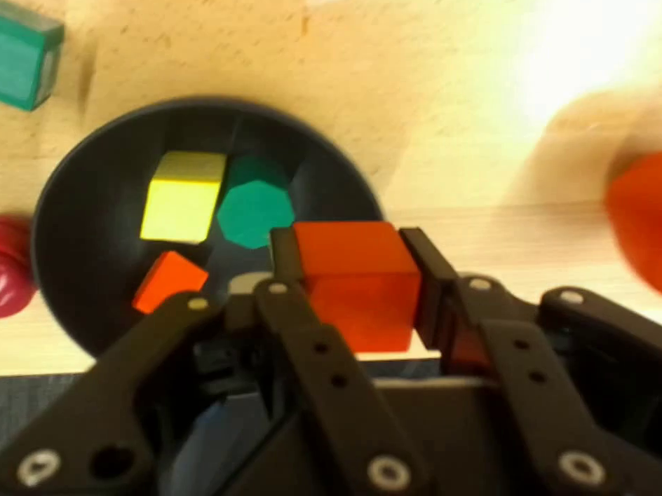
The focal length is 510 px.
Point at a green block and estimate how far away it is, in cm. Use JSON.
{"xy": [5, 39], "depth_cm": 22.5}
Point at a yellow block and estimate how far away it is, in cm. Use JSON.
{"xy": [183, 190], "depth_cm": 25.0}
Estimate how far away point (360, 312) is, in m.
0.148
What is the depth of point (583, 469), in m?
0.069
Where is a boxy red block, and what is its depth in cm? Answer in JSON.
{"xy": [177, 276], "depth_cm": 29.4}
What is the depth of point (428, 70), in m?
0.260
